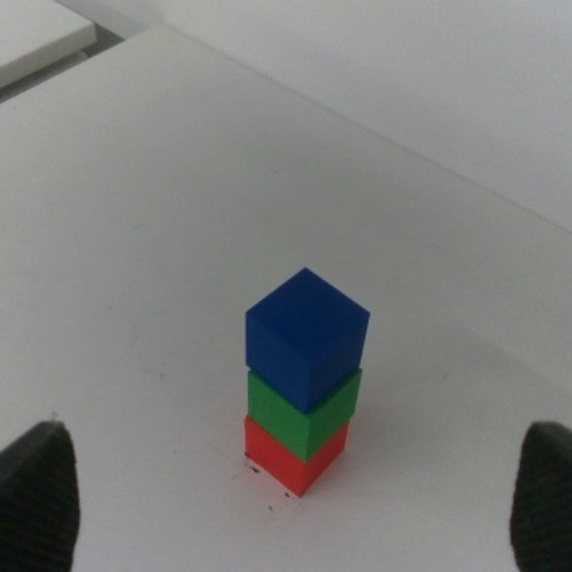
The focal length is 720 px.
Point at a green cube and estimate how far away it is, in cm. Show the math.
Location: (301, 429)
Edge pixels: (250, 415), (351, 414)
Span in the image = √((351 − 250)² + (415 − 414)²) = 101 px
Actual span ≈ 6.3 cm
Depth = focal length × actual span ÷ span in the image = 720 × 6.3 ÷ 101 = 44.9 cm
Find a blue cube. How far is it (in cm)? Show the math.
Location: (309, 323)
Edge pixels: (266, 380), (341, 293)
Span in the image = √((341 − 266)² + (380 − 293)²) = 115 px
Actual span ≈ 6.5 cm
Depth = focal length × actual span ÷ span in the image = 720 × 6.5 ÷ 115 = 40.7 cm
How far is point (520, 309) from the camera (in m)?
0.59
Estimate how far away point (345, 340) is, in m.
0.38
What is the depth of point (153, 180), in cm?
67.3
